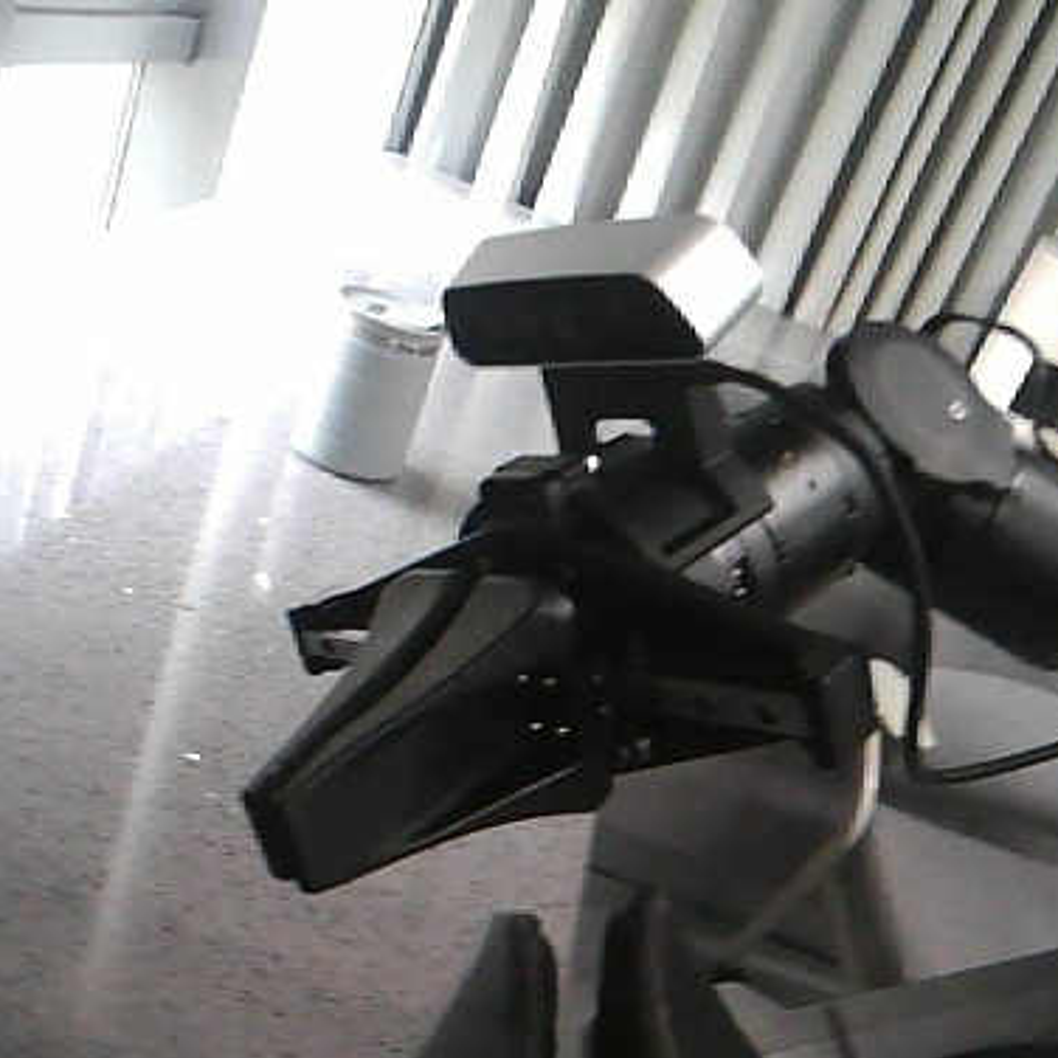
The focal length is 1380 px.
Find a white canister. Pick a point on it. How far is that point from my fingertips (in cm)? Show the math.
Where the fingertips would meet: at (578, 1013), depth ≈ 11.6 cm
White canister: at (367, 381), depth ≈ 102.2 cm
Ahead = object depth - fingertip depth = 102.2 - 11.6 = 90.6 cm
Right of the fingertips ≈ -15.9 cm
Down from the fingertips ≈ -20.8 cm
Distance = √(ahead² + right² + down²) = √(90.6² + (-15.9)² + (-20.8)²) = 94.3 cm
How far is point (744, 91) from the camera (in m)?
2.260
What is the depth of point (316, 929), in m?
0.611
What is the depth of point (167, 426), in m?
1.010
